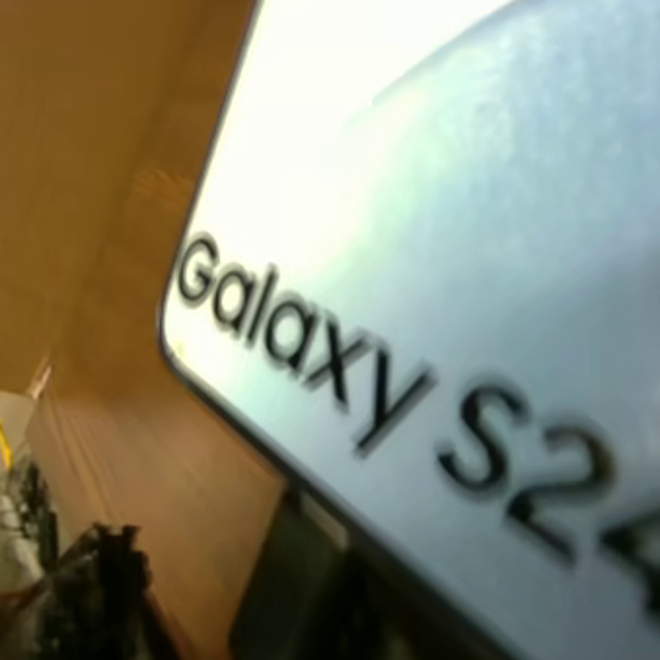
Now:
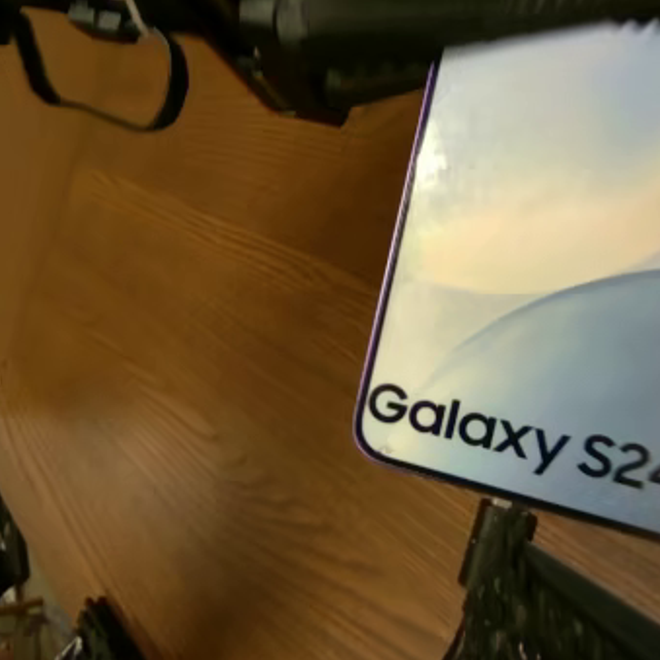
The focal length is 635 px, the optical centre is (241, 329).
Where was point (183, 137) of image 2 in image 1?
hidden
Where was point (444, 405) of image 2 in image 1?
moved
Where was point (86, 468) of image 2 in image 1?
[132, 463]
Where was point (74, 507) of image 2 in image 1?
[118, 500]
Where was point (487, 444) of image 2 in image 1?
moved
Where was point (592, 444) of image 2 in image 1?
moved
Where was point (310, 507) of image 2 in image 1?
hidden
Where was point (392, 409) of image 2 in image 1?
moved
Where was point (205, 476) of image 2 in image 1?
[253, 481]
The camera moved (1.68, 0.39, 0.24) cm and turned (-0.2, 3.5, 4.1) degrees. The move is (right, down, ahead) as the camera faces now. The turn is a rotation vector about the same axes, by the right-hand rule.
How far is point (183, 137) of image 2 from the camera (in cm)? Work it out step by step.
In image 1: hidden, so can't triangulate
Estimated depth: about 66.9 cm
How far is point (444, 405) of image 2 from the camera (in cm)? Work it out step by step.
In image 1: it moved, so can't triangulate
Estimated depth: about 13.9 cm
